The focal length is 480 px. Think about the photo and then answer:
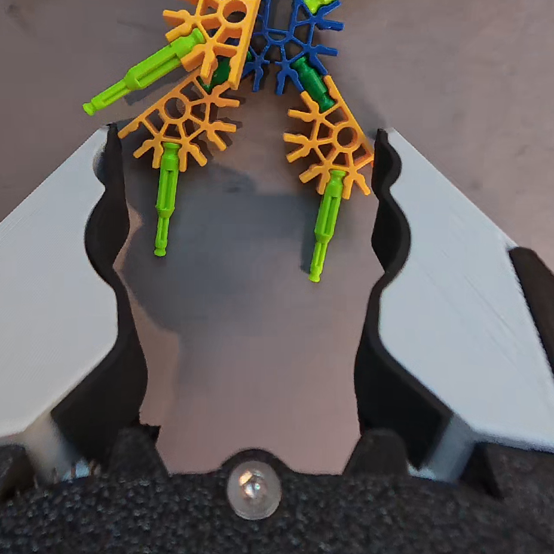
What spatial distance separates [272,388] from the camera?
17.4 centimetres

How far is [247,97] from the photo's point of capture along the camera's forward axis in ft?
0.468

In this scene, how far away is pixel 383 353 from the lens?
7.6 cm

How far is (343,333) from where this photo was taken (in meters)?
0.169

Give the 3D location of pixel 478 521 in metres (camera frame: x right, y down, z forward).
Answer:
(0.020, 0.024, 0.057)

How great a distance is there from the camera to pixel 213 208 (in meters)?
0.154

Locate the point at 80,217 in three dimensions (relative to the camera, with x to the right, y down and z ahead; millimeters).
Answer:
(-40, -13, 94)

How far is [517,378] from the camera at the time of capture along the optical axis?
0.242 feet

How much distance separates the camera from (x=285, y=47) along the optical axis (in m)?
0.135

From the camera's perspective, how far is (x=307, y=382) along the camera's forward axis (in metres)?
0.174

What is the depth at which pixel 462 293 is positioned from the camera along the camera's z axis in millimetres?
85
